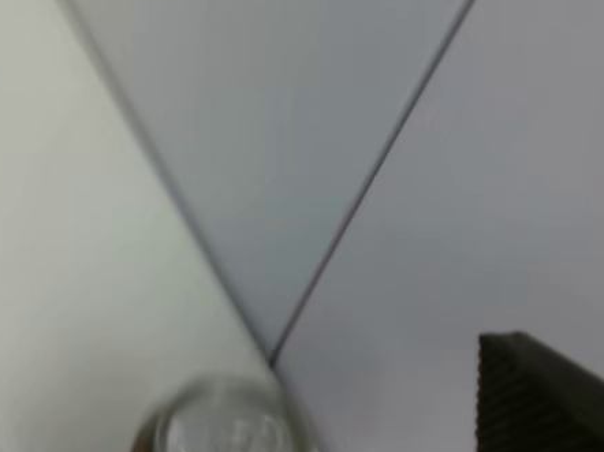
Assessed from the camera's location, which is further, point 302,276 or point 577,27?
point 302,276

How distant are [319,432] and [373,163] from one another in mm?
148

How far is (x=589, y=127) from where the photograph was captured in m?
0.255

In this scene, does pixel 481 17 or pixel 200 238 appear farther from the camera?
pixel 200 238

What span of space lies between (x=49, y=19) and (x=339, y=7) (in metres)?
0.270

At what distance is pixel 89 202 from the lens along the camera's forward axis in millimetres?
447

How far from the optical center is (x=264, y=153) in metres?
0.397

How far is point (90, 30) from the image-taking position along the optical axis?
1.733 feet

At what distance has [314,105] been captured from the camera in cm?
35.8

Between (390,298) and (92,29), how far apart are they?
29.5 cm

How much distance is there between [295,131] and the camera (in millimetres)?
374

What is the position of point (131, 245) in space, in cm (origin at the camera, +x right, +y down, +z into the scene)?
(-9.2, 1.0, 43.9)

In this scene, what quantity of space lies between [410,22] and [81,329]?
21.2 cm

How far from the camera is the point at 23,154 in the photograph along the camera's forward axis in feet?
1.478

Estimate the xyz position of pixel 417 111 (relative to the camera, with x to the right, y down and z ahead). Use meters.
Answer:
(0.043, -0.042, 0.309)

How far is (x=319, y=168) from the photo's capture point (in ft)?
1.199

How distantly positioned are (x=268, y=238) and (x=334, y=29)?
115 mm

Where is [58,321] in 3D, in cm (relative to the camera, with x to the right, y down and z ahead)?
(-11.8, 4.6, 39.2)

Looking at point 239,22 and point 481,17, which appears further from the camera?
point 239,22

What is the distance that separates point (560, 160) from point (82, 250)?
254mm

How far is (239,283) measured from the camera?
0.441 meters
